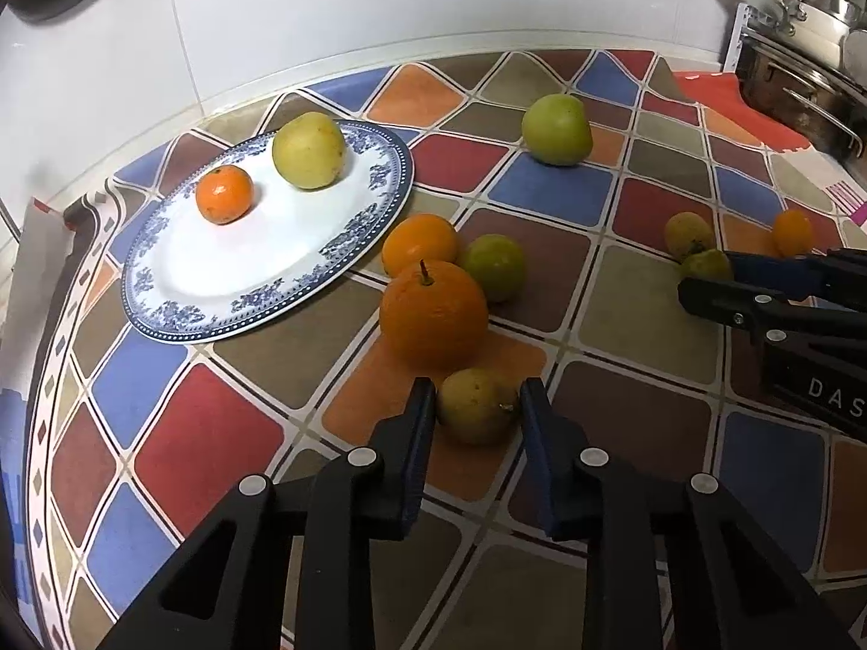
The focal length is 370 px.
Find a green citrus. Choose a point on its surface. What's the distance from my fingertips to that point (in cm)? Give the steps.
Where the fingertips would meet: at (476, 390), depth: about 13.1 cm
Green citrus: at (493, 268), depth: about 15.0 cm
Forward = object depth - fingertip depth = 15.0 - 13.1 = 1.9 cm
Right of the fingertips: about 0.7 cm
Down from the fingertips: about -4.5 cm
Total distance = sqrt(forward^2 + right^2 + down^2) = sqrt(1.9^2 + 0.7^2 + (-4.5)^2) = 4.9 cm
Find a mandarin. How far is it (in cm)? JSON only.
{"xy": [223, 193], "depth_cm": 18.7}
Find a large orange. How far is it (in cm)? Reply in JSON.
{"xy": [434, 314], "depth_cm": 12.3}
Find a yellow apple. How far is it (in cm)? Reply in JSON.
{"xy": [309, 151], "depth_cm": 19.3}
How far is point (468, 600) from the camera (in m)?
0.087
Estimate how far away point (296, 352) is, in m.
0.146
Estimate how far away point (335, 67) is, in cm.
28.0
